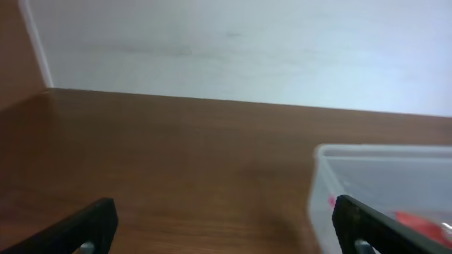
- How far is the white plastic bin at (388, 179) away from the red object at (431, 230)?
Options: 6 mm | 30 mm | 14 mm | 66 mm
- 66 mm
